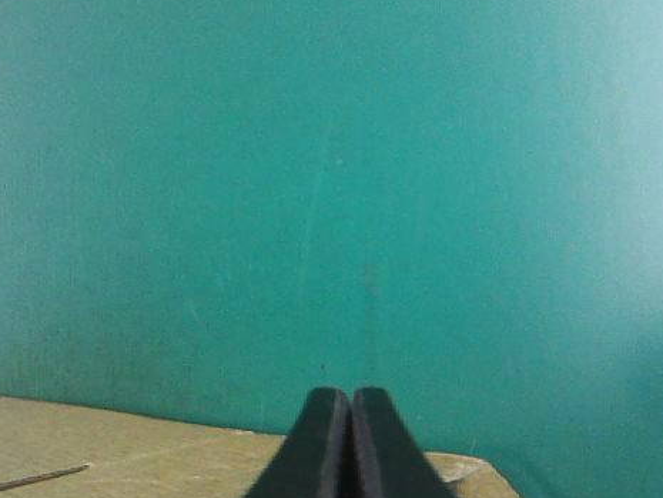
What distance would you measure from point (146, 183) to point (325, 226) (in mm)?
110

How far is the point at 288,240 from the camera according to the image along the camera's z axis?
0.853 feet

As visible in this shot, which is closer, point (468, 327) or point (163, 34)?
point (468, 327)

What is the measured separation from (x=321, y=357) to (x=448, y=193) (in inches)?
2.98

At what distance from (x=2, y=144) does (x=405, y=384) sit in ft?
0.985

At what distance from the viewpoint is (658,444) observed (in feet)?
0.571

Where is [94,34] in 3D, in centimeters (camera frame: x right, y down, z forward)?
(-11.5, -10.4, 34.7)

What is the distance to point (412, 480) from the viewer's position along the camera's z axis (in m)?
0.088

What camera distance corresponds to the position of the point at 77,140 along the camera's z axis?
357mm

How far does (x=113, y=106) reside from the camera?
33.7 centimetres

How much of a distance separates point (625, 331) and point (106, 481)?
0.639 feet

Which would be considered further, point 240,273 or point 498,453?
point 240,273

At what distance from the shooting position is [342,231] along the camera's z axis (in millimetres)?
243

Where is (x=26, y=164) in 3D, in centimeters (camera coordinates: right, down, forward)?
(-16.8, -4.6, 39.3)

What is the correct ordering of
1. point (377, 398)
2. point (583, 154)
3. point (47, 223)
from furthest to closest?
point (47, 223) > point (583, 154) > point (377, 398)

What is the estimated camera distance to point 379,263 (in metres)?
0.232

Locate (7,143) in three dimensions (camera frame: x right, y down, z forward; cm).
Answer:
(-18.4, -6.0, 40.6)

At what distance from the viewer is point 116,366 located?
334mm

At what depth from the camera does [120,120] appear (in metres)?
0.332

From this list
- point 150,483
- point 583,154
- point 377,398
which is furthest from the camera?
point 150,483

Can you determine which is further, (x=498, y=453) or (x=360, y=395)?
(x=498, y=453)

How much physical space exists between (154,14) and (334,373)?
181mm

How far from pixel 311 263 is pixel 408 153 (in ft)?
0.181
